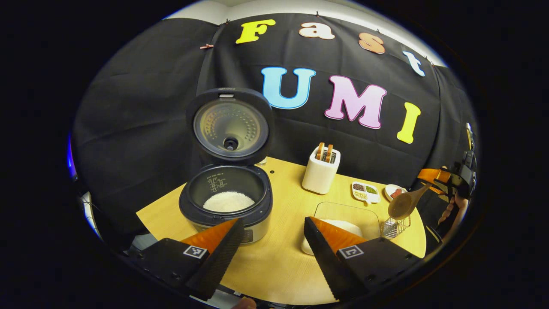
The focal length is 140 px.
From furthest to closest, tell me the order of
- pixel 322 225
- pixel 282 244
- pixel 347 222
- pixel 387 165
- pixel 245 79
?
pixel 245 79 > pixel 387 165 > pixel 347 222 > pixel 282 244 > pixel 322 225

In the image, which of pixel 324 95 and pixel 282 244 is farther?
pixel 324 95

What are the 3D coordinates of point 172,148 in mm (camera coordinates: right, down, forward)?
(-723, -69, 768)

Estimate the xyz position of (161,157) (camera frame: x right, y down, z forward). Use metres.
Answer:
(-0.764, 0.000, 0.691)

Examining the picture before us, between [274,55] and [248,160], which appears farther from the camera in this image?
[274,55]

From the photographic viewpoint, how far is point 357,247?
61 millimetres

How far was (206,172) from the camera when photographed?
14.77 inches

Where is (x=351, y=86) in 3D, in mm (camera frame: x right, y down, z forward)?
(426, -449, 576)

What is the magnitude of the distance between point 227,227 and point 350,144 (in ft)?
2.553

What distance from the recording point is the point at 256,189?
388 mm

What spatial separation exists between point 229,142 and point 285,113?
51.1 centimetres

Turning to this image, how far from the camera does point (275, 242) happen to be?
12.76 inches

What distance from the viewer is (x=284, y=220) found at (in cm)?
41.2

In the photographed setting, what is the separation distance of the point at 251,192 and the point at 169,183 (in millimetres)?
802

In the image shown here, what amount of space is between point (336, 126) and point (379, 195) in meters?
0.494

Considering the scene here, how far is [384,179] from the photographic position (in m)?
0.671

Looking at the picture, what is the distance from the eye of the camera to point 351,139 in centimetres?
69.3

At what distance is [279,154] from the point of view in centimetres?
86.9

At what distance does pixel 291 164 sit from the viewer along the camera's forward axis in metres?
0.798

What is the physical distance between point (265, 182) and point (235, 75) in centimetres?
87.8

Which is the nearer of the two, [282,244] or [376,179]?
[282,244]

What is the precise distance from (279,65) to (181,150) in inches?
37.49

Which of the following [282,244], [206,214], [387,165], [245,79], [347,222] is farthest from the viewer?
[245,79]
